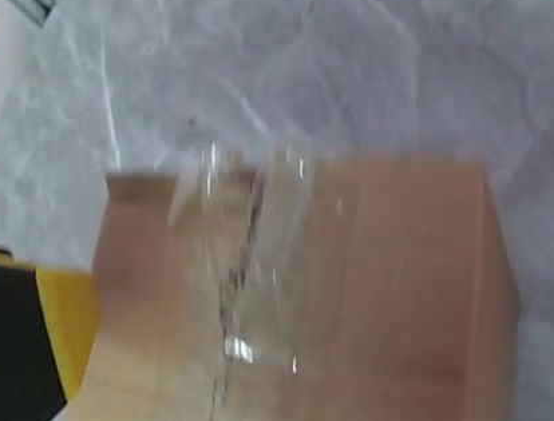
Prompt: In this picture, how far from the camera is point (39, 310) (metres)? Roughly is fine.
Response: 0.13 m

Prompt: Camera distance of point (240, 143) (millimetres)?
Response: 394 mm

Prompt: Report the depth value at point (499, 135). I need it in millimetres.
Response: 314 mm

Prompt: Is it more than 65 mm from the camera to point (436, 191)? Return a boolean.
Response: True

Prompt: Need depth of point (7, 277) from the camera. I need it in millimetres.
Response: 124 mm

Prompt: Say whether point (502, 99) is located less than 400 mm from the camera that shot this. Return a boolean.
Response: True

